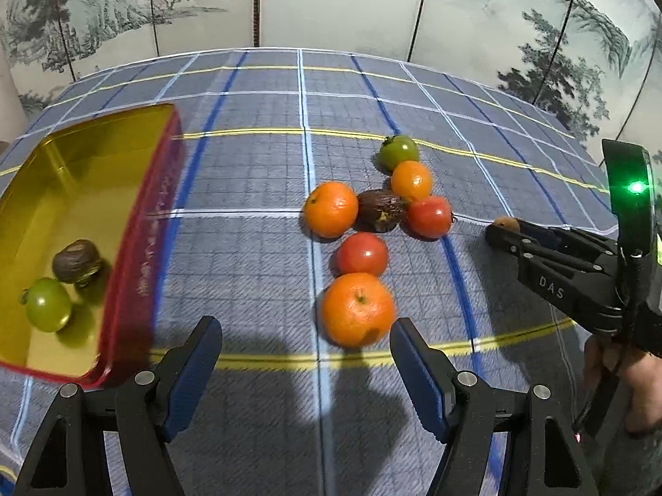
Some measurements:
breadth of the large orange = 0.039m
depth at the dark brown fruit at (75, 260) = 0.141m
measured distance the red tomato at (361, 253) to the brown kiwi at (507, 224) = 0.142m
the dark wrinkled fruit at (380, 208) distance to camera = 0.183m
